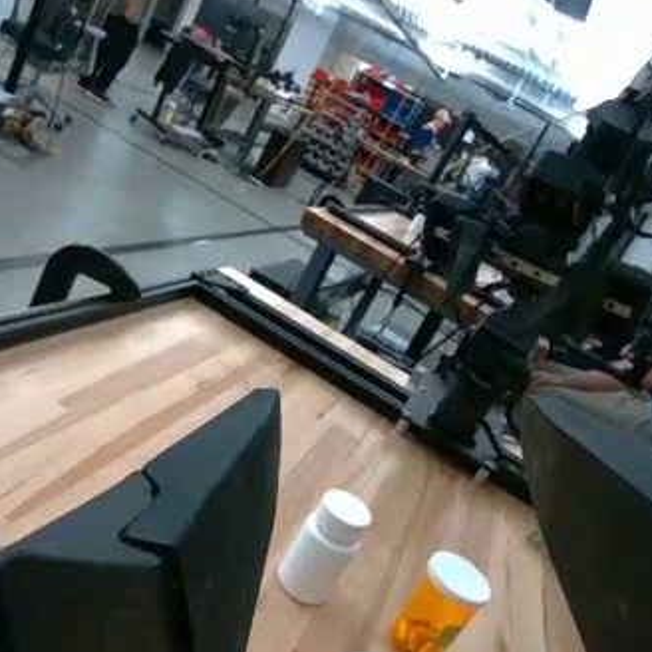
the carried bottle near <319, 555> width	3.7 centimetres
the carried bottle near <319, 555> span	8.1 centimetres
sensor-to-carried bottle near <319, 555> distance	42.8 centimetres
